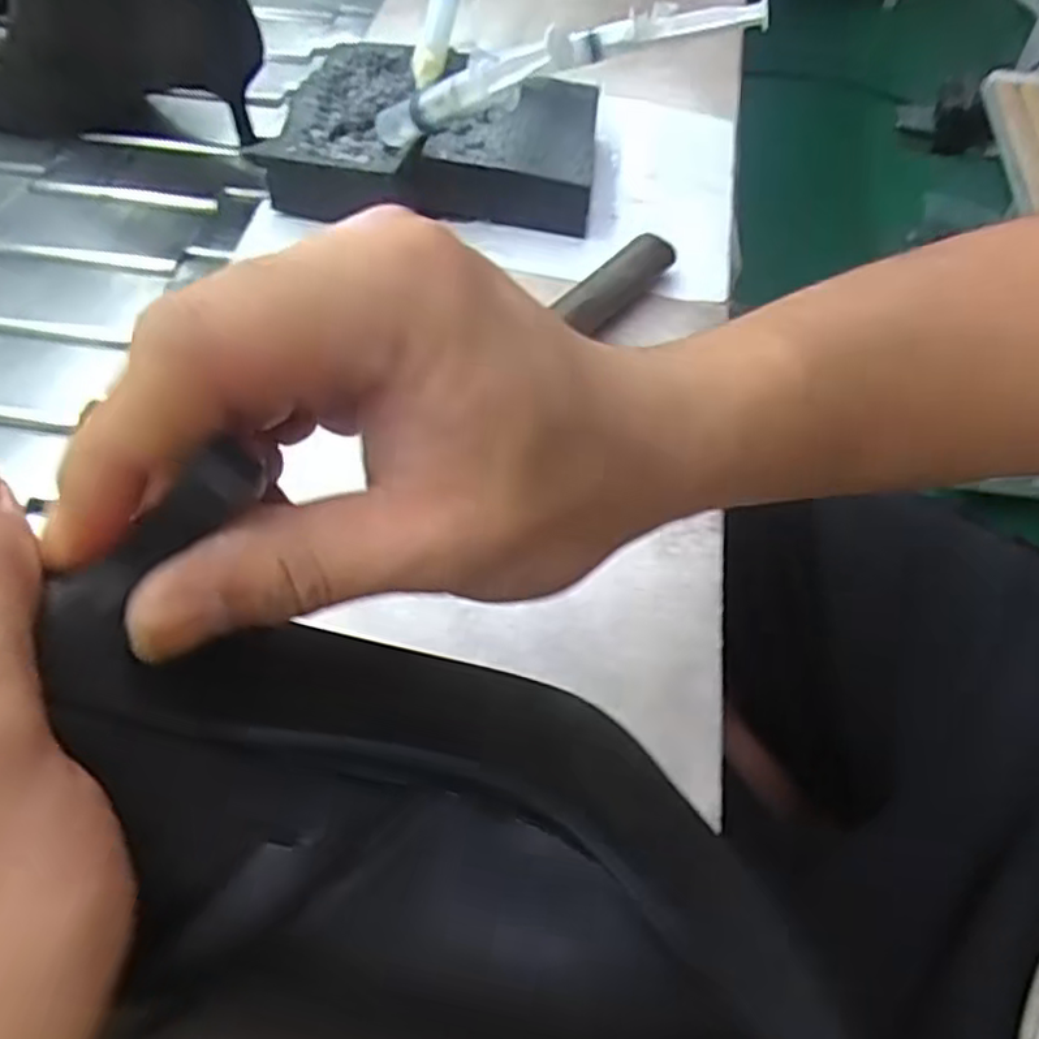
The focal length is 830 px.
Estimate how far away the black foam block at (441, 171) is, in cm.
44.9
